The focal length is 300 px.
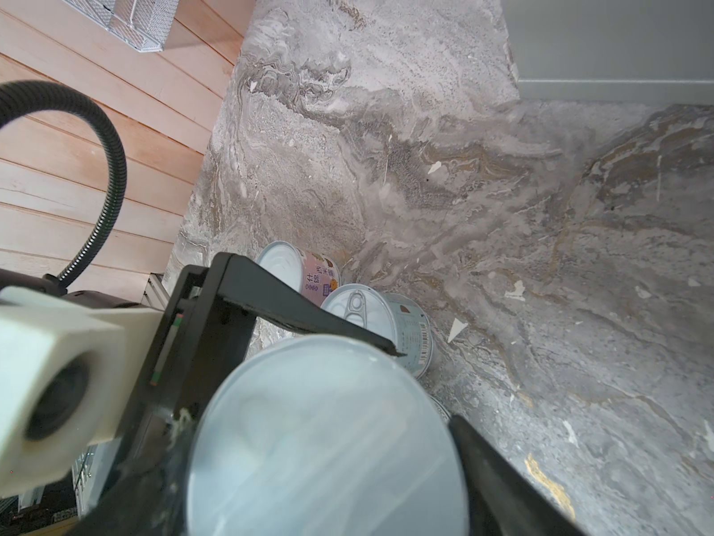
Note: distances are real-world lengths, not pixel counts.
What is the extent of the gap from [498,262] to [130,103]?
641 millimetres

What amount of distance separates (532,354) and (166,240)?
27.21 inches

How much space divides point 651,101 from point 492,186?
0.296 feet

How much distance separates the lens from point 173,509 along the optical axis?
72 millimetres

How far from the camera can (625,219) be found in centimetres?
20.2

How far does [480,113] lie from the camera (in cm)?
26.1

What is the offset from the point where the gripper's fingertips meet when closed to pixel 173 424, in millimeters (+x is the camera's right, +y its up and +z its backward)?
(-60, -10, -18)

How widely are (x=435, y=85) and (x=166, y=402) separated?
0.313 meters

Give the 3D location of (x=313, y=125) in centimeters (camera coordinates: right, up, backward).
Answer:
(-5.9, 17.3, -38.0)

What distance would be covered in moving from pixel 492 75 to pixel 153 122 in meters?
0.583

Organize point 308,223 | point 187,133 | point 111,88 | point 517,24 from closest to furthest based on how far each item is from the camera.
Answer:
point 517,24 < point 308,223 < point 111,88 < point 187,133

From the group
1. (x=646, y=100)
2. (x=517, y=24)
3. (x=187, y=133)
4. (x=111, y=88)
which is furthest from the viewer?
(x=187, y=133)

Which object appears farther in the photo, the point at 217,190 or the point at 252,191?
the point at 217,190

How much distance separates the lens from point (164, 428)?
116mm

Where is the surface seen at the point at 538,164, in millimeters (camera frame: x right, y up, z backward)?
(128, 70, -232)

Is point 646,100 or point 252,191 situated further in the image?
point 252,191

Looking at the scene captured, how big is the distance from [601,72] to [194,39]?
642mm

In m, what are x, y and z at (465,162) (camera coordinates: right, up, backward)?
(0.088, 0.083, -0.262)

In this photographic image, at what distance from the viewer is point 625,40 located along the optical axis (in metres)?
0.172

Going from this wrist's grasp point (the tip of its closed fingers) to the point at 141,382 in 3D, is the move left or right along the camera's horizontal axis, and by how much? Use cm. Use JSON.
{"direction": "left", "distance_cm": 7.8}

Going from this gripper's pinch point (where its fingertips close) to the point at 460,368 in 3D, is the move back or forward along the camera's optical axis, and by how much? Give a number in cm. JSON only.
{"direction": "forward", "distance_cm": 14.5}

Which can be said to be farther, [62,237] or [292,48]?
[62,237]

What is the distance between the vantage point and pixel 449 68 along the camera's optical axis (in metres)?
0.284

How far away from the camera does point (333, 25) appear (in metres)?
0.389

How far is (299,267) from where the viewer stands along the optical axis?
26.8 centimetres

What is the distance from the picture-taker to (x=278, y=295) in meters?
0.125

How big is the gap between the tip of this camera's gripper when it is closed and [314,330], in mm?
38
